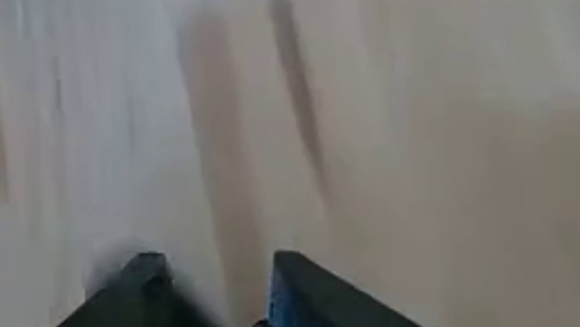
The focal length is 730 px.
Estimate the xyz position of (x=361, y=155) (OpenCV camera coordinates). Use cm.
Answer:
(1.5, -0.2, 16.7)

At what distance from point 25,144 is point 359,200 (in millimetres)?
77

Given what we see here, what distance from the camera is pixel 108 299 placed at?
8.5 cm

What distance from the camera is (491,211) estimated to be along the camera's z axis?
0.167 meters

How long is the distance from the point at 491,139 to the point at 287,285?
8.9cm

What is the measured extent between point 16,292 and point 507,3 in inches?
5.10

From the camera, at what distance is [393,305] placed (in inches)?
6.36

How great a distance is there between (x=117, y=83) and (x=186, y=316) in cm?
5.6

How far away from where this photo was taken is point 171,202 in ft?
0.531

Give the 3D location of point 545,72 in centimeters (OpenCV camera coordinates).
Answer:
(5.6, -2.0, 17.4)

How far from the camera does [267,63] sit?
0.170 metres

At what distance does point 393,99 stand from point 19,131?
0.283 feet

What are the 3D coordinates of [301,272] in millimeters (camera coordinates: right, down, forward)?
(1, 15, 99)

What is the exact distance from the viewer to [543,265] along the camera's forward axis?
0.166 m

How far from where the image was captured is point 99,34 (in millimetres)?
168

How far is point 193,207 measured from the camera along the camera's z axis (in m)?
0.162

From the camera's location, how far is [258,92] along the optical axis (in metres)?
0.168

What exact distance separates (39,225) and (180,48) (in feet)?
0.172
